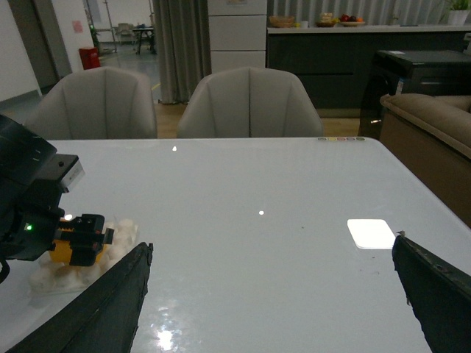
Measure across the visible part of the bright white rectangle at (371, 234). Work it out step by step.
Physical span: about 7.3 cm
Edge pixels: (351, 234), (393, 234)
Span in the image = 393 - 351 = 42 px
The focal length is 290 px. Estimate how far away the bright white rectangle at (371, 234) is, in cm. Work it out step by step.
Distance = focal length * physical span / span in the image = 290 * 7.3 / 42 = 50.4 cm
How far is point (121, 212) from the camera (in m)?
0.566
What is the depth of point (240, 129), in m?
0.984
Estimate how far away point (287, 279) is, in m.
0.420
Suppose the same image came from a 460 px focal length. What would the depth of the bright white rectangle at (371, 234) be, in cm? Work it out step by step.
Distance = focal length * physical span / span in the image = 460 * 7.3 / 42 = 80.0 cm
